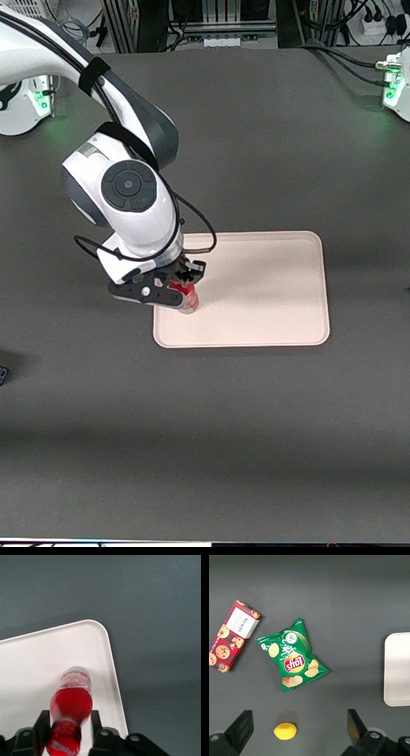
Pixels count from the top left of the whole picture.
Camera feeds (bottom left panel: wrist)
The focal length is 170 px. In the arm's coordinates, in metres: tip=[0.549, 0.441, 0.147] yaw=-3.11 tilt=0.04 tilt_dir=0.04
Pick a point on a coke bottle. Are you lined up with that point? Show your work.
Coke bottle: pixel (70, 707)
Spot straight below the gripper: (68, 719)
Error right in the image ≈ 0.001 m
Error up in the image ≈ 0.007 m
Image right, in the arm's axes = (cos(yaw), sin(yaw)) = (cos(-3.11), sin(-3.11)) = (-1.000, -0.032)
Image up, in the arm's axes = (-sin(yaw), cos(yaw)) = (0.032, -1.000)
Move = error right · image right + error up · image up = 0.001 · (-1.000, -0.032) + 0.007 · (0.032, -1.000) = (-0.001, -0.007) m
Goal = tip + move = (0.549, 0.441) + (-0.001, -0.007) = (0.548, 0.434) m
Length of the move = √((-0.001)² + (-0.007)²) = 0.007 m
Lined up (within 0.02 m)? 0.007 < 0.02, so yes
